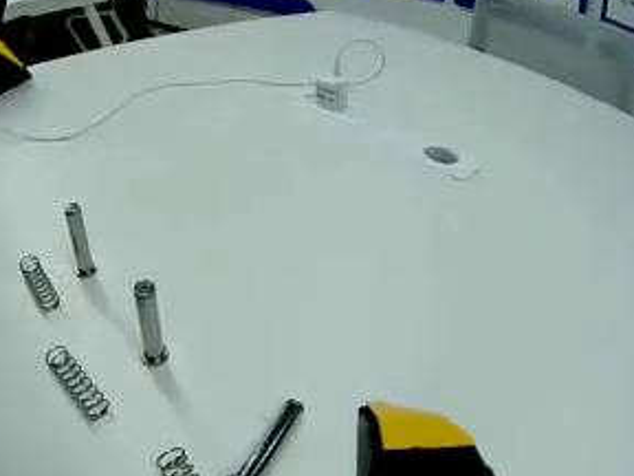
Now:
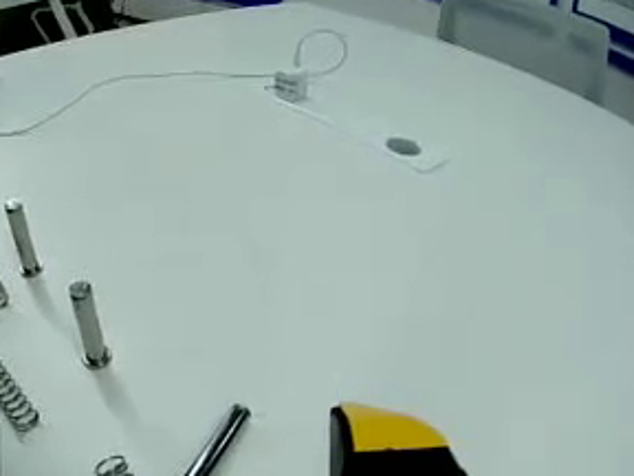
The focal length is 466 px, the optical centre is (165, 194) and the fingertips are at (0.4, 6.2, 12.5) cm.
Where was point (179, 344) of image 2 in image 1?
[233, 342]
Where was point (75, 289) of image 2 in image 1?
[140, 288]
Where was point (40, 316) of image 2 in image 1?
[97, 314]
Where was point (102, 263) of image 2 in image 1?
[155, 264]
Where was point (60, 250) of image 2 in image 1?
[111, 251]
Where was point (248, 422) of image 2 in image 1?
[301, 416]
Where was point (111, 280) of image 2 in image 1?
[167, 278]
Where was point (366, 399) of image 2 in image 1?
[395, 399]
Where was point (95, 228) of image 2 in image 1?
[147, 230]
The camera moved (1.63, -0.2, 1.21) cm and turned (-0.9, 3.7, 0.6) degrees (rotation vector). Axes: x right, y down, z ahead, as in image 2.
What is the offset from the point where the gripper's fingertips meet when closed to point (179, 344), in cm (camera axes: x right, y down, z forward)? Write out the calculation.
Same point in image 1: (233, 342)
Lens distortion: too large to triangulate
Estimated depth ≈ 26.4 cm
Right of the camera ≈ 0.8 cm
Down from the camera ≈ 8.8 cm
Offset = (right, down, depth) − fingertips = (0.8, 8.8, 26.4) − (0.4, 6.2, 12.5) = (0.4, 2.6, 13.9) cm
Would closing now pinch that exact spot? no
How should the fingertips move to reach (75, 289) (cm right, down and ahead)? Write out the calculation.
Same point in image 1: (140, 288)
Lens distortion: small
Without the rotation = (140, 288) rotated by (0.9, -3.7, -0.6) degrees = (111, 281)
Shift in x = 111 − 75 = 36 px
Pixels from centre = 111 − 165 = -54 px
Depth = (focal length × move right − pixels from centre × move ahead) ÷ shift = (466 × 1.63 − (-54) × 1.21) ÷ 36 = (759.58 − (-65.34)) ÷ 36 = 824.92 ÷ 36 = 22.9 cm
Right of the camera ≈ -4.6 cm
Down from the camera ≈ 4.8 cm
Offset = (right, down, depth) − fingertips = (-4.6, 4.8, 22.9) − (0.4, 6.2, 12.5) = (-5.0, -1.4, 10.4) cm
Would closing now pinch that exact spot? no
